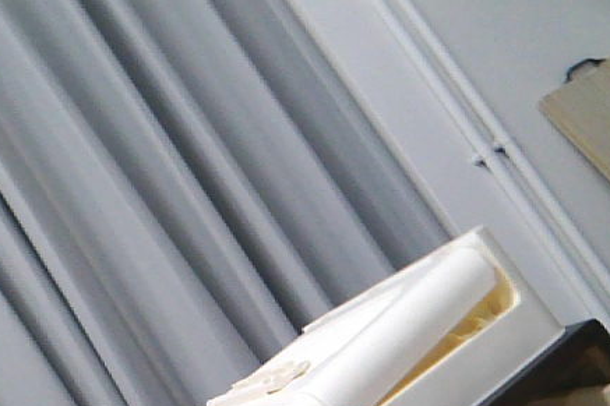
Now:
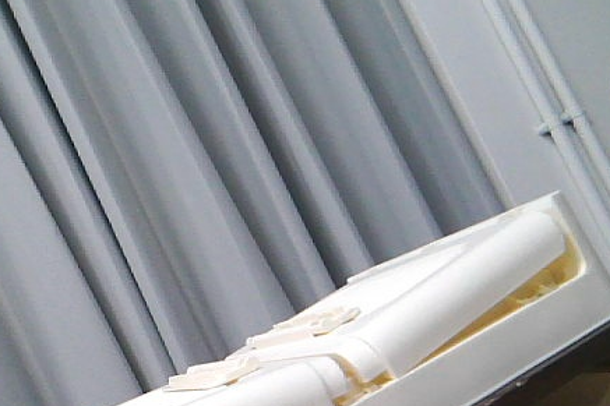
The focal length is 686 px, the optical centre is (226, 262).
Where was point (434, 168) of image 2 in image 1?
[379, 206]
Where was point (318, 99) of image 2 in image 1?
[259, 152]
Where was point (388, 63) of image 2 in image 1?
[323, 111]
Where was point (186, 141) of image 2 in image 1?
[132, 206]
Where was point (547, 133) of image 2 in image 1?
[481, 162]
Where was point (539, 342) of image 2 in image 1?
[484, 376]
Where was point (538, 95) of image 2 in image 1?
[468, 128]
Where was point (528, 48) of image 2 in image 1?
[453, 84]
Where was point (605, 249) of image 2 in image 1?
[552, 267]
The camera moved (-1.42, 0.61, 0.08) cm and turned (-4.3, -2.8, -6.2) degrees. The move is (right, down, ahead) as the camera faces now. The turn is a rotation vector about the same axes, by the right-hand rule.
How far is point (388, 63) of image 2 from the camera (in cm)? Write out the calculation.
In image 1: (323, 111)
Lens distortion: small
Without the rotation = (323, 111) rotated by (4.3, 2.8, 6.2) degrees = (379, 68)
Disparity in x = 379 − 388 = -9 px, too small to triangulate
Estimated depth ≈ 107.0 cm
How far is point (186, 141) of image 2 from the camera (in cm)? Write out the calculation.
In image 1: (132, 206)
Lens distortion: small
Without the rotation = (132, 206) rotated by (4.3, 2.8, 6.2) degrees = (175, 146)
Disparity in x = 175 − 186 = -11 px
Pixels from centre = 175 − 226 = -51 px
Depth = (focal length × move right − pixels from centre × move ahead) ÷ disparity = (686 × (-1.42) − (-51) × 0.08) ÷ (-11) = (-974.12 − (-4.08)) ÷ (-11) = -970.04 ÷ (-11) = 88.2 cm
